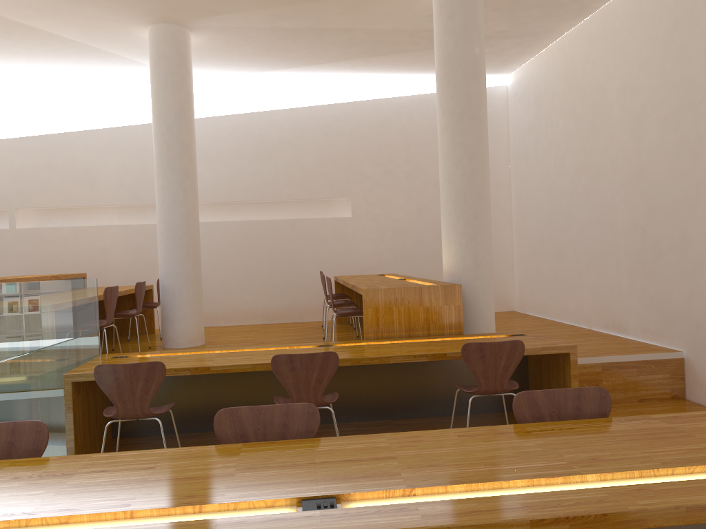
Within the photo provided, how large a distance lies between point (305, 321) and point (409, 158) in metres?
2.62

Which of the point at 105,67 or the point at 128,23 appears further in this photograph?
the point at 105,67

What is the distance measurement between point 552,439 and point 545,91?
237 inches

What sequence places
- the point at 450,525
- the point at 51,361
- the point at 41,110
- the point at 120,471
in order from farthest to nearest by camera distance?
the point at 41,110, the point at 51,361, the point at 120,471, the point at 450,525

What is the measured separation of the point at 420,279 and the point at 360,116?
11.0ft

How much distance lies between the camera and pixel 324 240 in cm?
820

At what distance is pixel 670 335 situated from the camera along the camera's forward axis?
16.4 feet

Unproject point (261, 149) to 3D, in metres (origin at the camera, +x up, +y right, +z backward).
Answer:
(1.52, -1.21, -8.11)

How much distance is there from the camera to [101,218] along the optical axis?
8130mm

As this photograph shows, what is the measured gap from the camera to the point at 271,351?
4.18 m

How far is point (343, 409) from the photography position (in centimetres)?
452

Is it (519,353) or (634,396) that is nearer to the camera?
(519,353)

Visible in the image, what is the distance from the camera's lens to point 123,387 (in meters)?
3.39

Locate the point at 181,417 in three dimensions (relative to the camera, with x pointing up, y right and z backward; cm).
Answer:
(-110, -124, -441)

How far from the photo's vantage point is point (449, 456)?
6.23 ft

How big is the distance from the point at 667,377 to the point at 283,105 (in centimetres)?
571

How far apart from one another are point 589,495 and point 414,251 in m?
6.81

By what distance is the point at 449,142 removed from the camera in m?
5.14

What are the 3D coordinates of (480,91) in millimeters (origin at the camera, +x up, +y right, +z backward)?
(1453, 1072, -5125)

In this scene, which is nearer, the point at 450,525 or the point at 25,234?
the point at 450,525

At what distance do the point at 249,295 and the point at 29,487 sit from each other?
20.9ft

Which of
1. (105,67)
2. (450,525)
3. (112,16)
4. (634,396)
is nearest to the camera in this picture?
(450,525)

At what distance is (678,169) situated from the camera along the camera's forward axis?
15.8 feet
